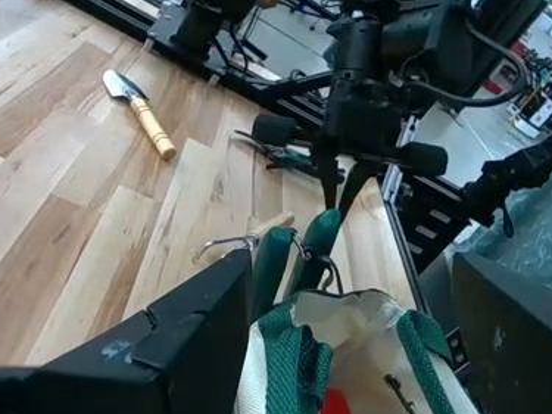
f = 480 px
Out of the spot at column 190, row 50 and the spot at column 250, row 190, the one further from the camera is the spot at column 190, row 50.
Of the spot at column 538, row 170 and the spot at column 276, row 270, the more remote from the camera is the spot at column 538, row 170.
Looking at the spot at column 445, row 47 and the spot at column 206, row 156, the camera sits closer to the spot at column 445, row 47.
The depth of the spot at column 212, row 258 is 0.454 m.
